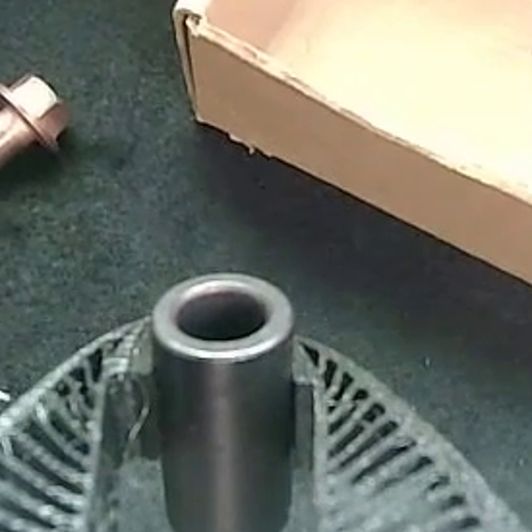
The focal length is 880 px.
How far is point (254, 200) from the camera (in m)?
0.201
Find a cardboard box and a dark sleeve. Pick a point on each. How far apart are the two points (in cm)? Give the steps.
Cardboard box: at (463, 196), depth ≈ 17.1 cm
Dark sleeve: at (221, 409), depth ≈ 11.3 cm
Difference in the image plane ≈ 5.4 cm
Depth difference = 17.1 − 11.3 = 5.8 cm
Total distance = √(difference in the image plane² + depth difference²) = √(5.4² + 5.8²) = 7.9 cm
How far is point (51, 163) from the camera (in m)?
0.206
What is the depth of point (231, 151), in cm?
20.6
